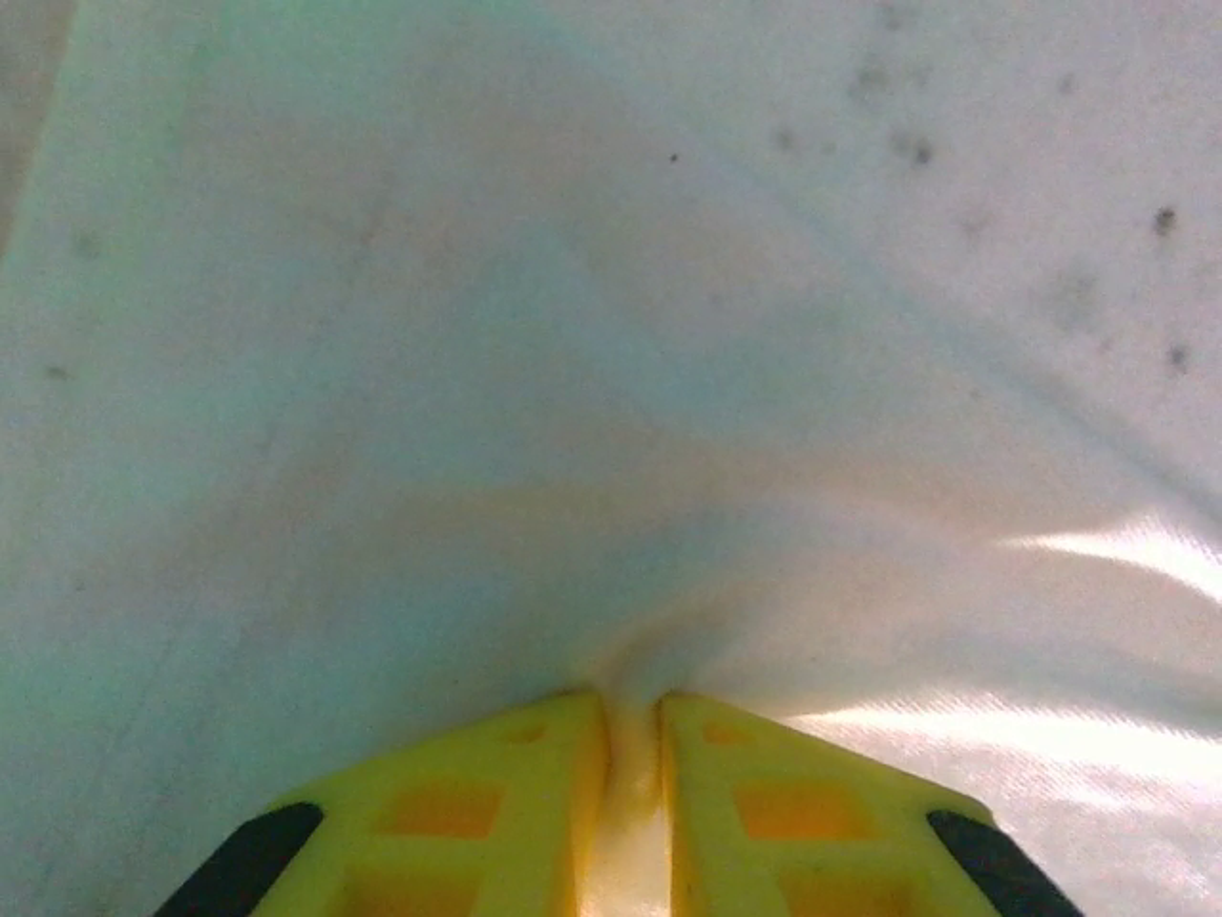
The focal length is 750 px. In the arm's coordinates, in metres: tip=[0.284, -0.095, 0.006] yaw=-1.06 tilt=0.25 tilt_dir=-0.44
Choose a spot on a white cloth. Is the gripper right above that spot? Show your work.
White cloth: at (629, 736)
Where the gripper would land: (621, 730)
Error right in the image ~ 0.000 m
Error up in the image ~ 0.002 m
Image right, in the arm's axes = (cos(yaw), sin(yaw)) = (cos(-1.06), sin(-1.06)) = (0.489, -0.872)
Image up, in the arm's axes = (-sin(yaw), cos(yaw)) = (0.872, 0.489)
Move = error right * image right + error up * image up = 0.000 * (0.489, -0.872) + 0.002 * (0.872, 0.489) = (0.002, 0.001) m
New position = tip + move = (0.284, -0.095) + (0.002, 0.001) = (0.286, -0.094) m
Distance to move = sqrt(0.002**2 + 0.001**2) = 0.002 m
Lined up (within 0.02 m)? 0.002 < 0.02, so yes
